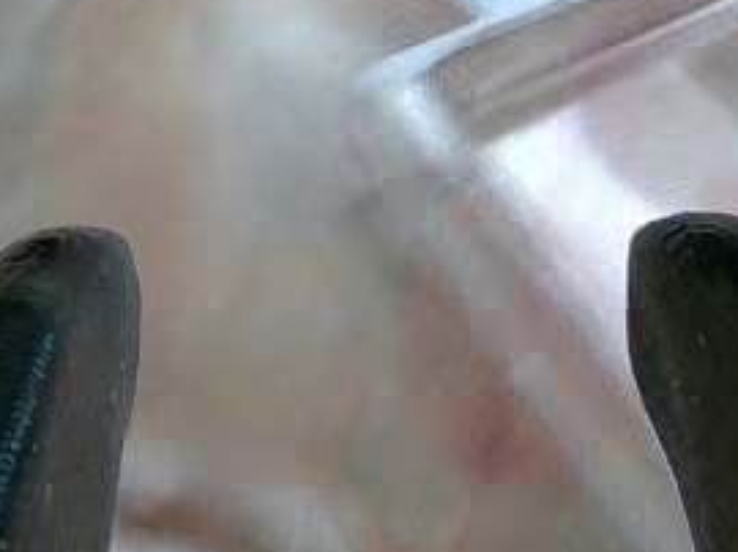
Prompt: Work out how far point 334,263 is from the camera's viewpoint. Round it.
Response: 16 cm from the camera.

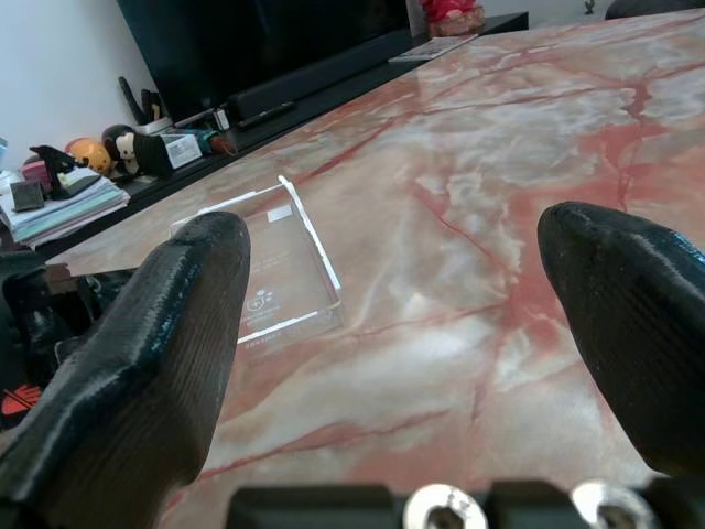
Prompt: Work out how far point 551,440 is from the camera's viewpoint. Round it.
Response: 15 cm from the camera.

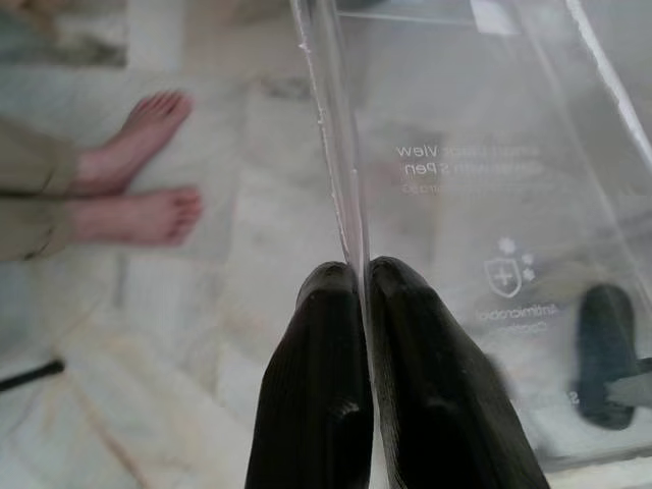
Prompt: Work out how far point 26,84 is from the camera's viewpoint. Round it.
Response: 85 cm from the camera.

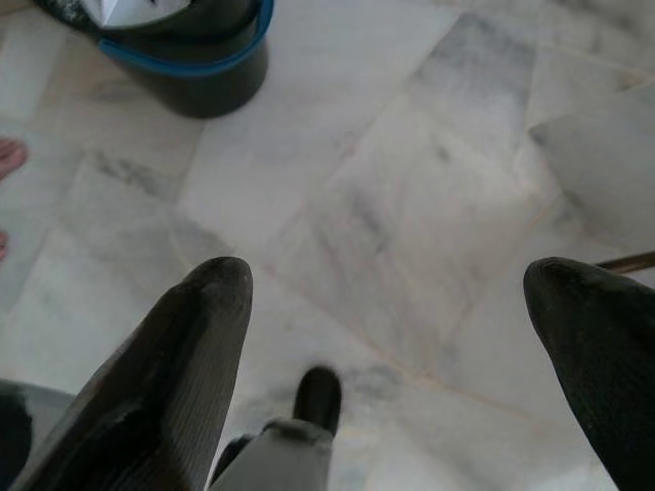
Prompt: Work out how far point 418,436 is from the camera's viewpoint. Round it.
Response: 64 cm from the camera.

